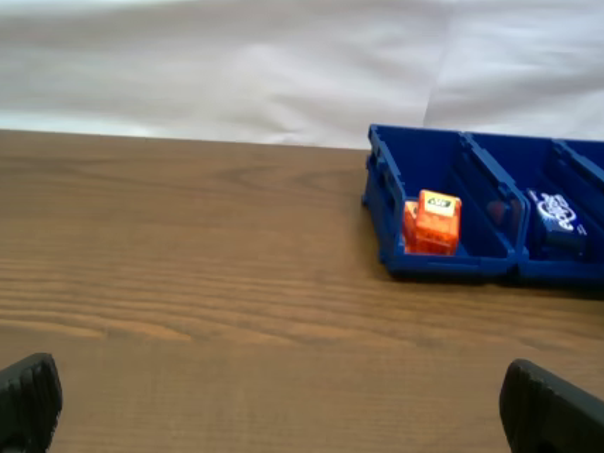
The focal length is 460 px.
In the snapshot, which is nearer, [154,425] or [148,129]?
[154,425]

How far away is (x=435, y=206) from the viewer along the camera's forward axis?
1.356 feet

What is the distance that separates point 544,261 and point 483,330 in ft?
0.276

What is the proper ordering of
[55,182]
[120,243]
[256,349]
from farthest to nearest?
[55,182] > [120,243] > [256,349]

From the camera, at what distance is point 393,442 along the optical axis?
0.277 meters

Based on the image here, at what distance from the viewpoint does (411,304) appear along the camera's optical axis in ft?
1.252

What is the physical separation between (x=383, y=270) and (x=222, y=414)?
0.199 meters

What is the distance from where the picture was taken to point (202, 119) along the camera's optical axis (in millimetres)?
598

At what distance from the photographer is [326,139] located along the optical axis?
24.33 inches

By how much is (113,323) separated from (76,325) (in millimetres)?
26

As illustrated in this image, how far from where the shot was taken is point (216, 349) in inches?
12.58

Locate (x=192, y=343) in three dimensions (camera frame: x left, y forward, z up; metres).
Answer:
(0.078, 0.321, -0.083)

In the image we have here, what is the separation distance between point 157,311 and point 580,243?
35.9cm

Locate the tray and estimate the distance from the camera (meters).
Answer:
(535, 266), 0.392 meters

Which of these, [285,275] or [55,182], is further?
[55,182]

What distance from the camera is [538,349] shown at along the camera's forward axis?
353 millimetres

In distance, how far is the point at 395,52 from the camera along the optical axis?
55.6cm

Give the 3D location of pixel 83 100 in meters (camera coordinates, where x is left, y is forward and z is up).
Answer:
(0.287, 0.577, 0.165)
